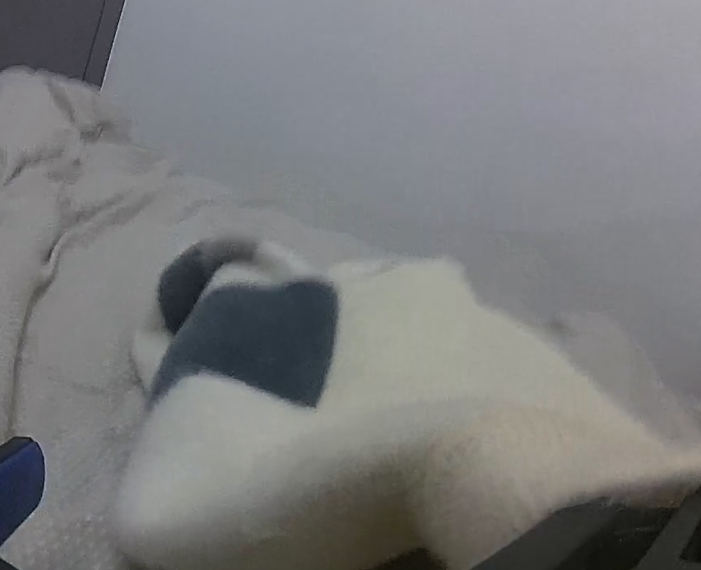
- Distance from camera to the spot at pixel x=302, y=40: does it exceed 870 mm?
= yep
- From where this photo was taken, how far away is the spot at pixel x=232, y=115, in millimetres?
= 1395
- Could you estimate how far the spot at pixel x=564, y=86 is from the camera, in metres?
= 1.112
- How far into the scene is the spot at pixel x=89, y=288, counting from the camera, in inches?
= 18.8
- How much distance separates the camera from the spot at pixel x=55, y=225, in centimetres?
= 53.4
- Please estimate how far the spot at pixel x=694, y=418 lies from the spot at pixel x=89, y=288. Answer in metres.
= 0.679
